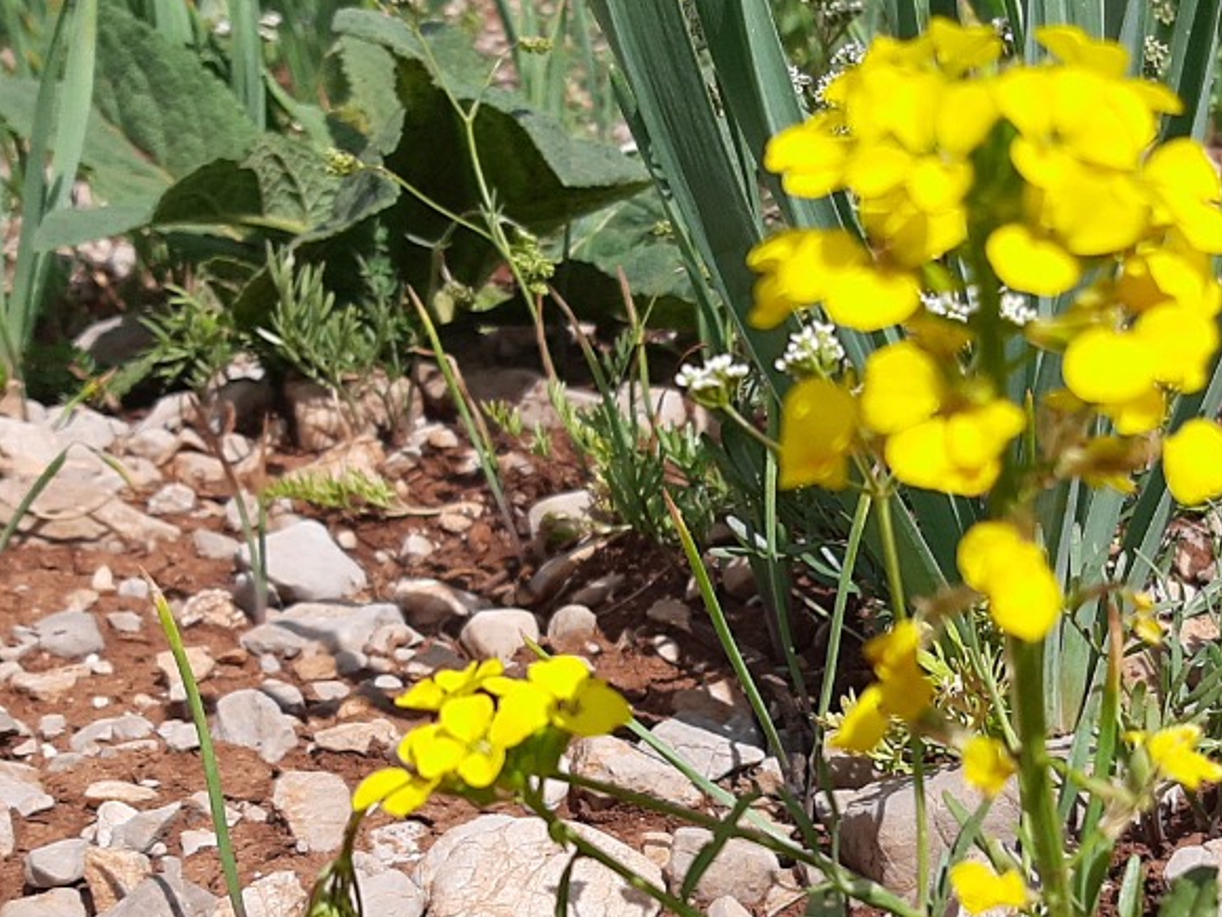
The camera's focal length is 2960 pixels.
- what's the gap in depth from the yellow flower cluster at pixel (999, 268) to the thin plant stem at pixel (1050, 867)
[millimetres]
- 44 millimetres
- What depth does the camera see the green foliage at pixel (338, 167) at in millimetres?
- 599 millimetres
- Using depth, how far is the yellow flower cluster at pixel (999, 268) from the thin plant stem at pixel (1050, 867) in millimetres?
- 76 millimetres
